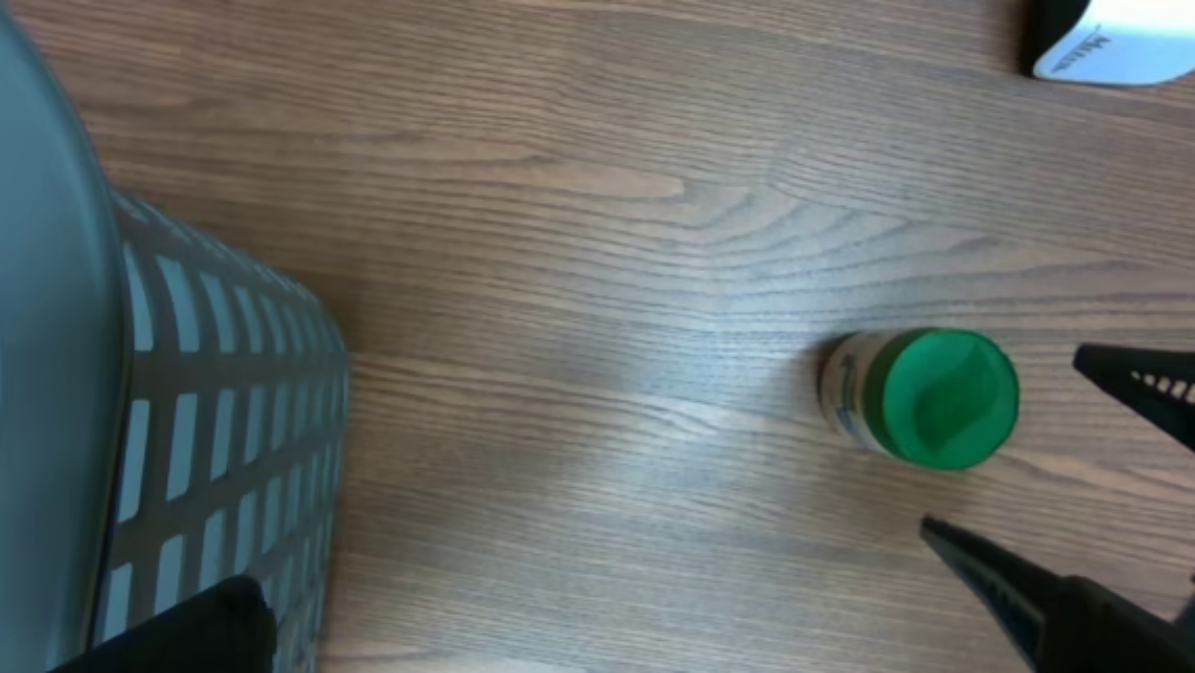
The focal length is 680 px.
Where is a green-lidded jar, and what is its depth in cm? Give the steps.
Position in the image: (921, 391)
Edges: (919, 330), (919, 464)
Size in the image = 464 - 330 = 134 px
Physical size ≈ 6.1 cm
Depth = focal length · physical size / size in the image = 680 · 6.1 / 134 = 31.0 cm
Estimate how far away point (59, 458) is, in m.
0.104
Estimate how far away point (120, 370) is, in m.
0.109
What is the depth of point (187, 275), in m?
0.176
